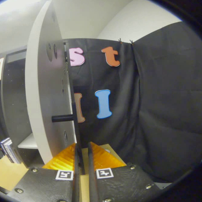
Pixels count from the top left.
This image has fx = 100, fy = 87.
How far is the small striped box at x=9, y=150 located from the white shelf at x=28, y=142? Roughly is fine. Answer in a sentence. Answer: distance from the small striped box at x=9, y=150 to the white shelf at x=28, y=142 is roughly 13 cm
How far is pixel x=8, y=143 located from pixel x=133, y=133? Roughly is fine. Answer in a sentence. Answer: distance from pixel x=8, y=143 to pixel x=133, y=133 is roughly 105 cm
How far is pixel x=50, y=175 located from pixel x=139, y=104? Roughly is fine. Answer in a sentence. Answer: distance from pixel x=50, y=175 to pixel x=139, y=104 is roughly 100 cm
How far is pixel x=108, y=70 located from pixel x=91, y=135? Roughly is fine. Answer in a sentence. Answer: distance from pixel x=108, y=70 to pixel x=91, y=135 is roughly 71 cm
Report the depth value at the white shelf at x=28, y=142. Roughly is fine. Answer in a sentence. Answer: Relative to the camera, the white shelf at x=28, y=142 sits at a depth of 16 cm.
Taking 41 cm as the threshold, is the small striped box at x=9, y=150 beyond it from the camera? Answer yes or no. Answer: no
